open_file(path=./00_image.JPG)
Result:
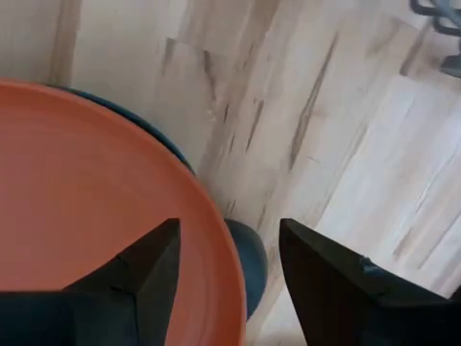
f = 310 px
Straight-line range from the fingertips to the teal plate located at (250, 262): 10.7 centimetres.
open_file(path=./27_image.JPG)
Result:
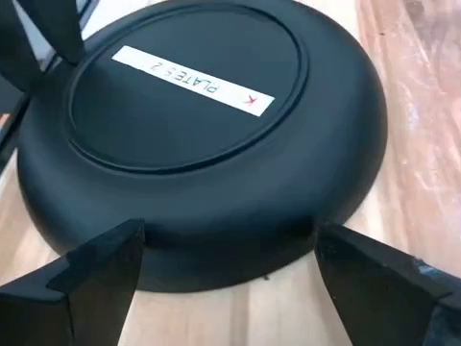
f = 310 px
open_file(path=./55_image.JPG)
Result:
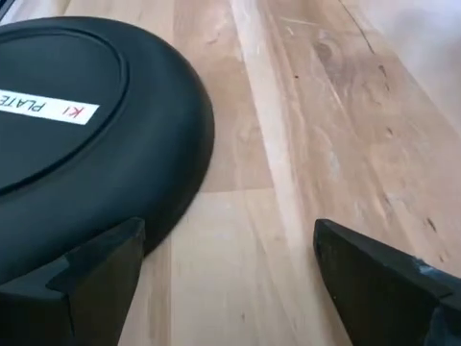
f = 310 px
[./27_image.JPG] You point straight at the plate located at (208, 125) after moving 0.7 centimetres left and 3.0 centimetres up.
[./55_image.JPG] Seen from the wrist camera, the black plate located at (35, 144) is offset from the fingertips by 7.1 centimetres left.
